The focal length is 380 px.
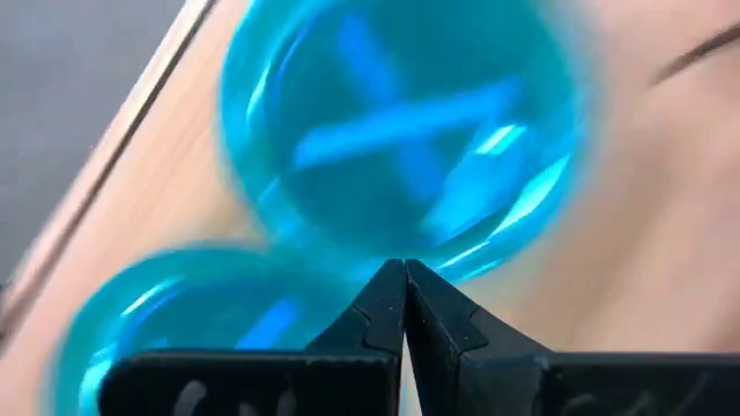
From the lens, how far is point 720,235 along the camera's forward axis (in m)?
0.210

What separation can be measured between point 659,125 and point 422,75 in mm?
146

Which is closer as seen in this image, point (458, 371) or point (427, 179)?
point (458, 371)

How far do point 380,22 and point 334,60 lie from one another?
0.028 metres

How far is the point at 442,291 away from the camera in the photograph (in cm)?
8.2

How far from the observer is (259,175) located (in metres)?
0.172

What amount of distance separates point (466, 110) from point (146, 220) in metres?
0.163

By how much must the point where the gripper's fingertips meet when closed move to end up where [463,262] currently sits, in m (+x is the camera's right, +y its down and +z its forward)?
(0.031, 0.004, 0.061)

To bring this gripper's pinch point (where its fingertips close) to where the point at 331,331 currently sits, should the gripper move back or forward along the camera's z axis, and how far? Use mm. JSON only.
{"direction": "back", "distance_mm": 45}

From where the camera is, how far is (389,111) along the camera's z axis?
176 millimetres

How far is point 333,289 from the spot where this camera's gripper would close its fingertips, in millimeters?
74

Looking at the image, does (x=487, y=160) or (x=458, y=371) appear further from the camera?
(x=487, y=160)

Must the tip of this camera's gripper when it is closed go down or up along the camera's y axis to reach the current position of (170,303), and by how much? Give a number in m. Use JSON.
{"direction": "down", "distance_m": 0.026}

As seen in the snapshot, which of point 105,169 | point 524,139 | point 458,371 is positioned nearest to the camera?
point 458,371

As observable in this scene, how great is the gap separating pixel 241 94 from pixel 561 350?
0.220 meters

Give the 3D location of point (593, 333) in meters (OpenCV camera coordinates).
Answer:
(0.128, 0.071, 0.214)

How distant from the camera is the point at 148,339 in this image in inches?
7.11

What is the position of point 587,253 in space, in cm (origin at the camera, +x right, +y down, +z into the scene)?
(12.4, 2.4, 21.5)

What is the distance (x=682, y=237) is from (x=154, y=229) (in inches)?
11.23

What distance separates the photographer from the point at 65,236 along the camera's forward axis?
19.8 centimetres

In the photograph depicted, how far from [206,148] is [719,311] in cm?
29.2

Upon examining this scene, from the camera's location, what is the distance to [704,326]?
210mm

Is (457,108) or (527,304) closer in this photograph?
(457,108)

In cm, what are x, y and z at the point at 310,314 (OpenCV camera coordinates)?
(-2.9, 4.9, 17.7)

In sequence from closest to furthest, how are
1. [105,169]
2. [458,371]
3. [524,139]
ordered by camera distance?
[458,371]
[524,139]
[105,169]

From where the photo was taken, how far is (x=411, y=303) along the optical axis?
0.273 feet

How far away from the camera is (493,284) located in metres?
0.192
